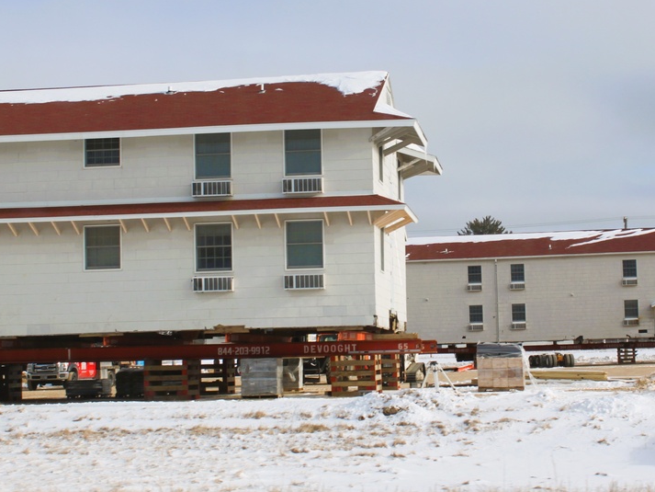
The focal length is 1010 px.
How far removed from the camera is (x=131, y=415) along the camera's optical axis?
68.1ft

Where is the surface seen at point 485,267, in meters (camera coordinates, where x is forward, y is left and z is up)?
(53.54, -8.45, -1.13)

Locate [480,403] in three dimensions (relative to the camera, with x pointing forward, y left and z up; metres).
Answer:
(19.16, -2.94, -3.01)

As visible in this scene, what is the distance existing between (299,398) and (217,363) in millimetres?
7792

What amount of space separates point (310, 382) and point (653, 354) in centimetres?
3088

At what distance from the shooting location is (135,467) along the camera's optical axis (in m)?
15.2

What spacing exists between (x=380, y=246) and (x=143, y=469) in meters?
12.2

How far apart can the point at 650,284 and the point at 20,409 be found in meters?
37.3

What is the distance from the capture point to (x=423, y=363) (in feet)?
100

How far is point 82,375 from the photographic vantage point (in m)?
45.7

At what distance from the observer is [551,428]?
16704 mm

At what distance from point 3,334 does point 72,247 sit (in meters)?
2.74

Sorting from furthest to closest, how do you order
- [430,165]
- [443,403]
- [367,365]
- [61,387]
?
1. [61,387]
2. [430,165]
3. [367,365]
4. [443,403]

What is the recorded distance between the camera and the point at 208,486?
13.0 meters

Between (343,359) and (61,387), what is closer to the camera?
(343,359)

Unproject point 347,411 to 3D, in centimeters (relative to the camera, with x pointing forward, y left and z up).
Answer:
(1929, -39, -318)

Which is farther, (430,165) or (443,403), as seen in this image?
(430,165)

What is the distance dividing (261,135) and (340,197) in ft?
8.32

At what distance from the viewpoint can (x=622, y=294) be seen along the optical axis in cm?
5147

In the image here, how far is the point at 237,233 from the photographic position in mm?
24602

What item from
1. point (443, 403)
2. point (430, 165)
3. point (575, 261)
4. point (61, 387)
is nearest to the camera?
point (443, 403)

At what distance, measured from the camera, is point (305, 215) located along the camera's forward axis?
79.9 ft

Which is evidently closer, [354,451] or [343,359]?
[354,451]
